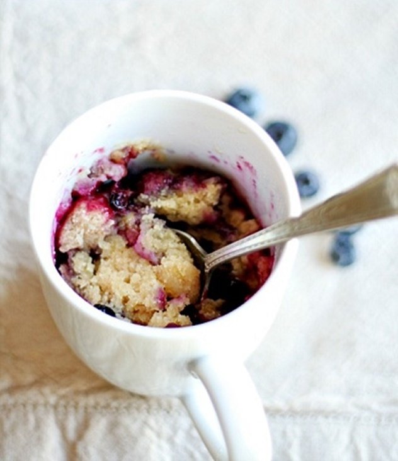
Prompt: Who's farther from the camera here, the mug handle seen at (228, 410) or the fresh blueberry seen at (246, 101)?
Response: the fresh blueberry

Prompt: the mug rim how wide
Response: 3.2 in

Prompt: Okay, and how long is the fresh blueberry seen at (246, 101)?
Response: 0.6 in

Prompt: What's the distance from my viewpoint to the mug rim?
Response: 14.2 in

